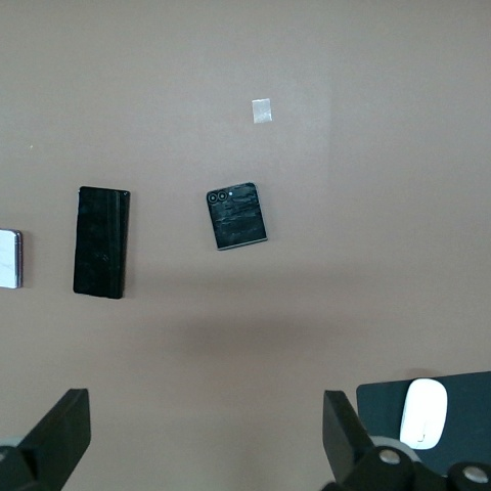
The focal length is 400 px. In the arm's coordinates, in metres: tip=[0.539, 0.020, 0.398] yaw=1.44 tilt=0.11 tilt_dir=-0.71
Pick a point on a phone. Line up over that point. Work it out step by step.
Phone: pixel (102, 214)
Where the gripper would land: (242, 242)
Offset right in the image ≈ -0.194 m
Offset up in the image ≈ 0.044 m
Image right, in the arm's axes = (cos(yaw), sin(yaw)) = (cos(1.44), sin(1.44)) = (0.130, 0.991)
Image up, in the arm's axes = (-sin(yaw), cos(yaw)) = (-0.991, 0.130)
Move = offset right × image right + offset up × image up = -0.194 × (0.130, 0.991) + 0.044 × (-0.991, 0.130) = (-0.069, -0.187) m
Goal = tip + move = (0.539, 0.020) + (-0.069, -0.187) = (0.470, -0.167) m
Length of the move = √((-0.069)² + (-0.187)²) = 0.199 m
Lined up to begin with (within 0.02 m)? 0.199 ≥ 0.02, so no
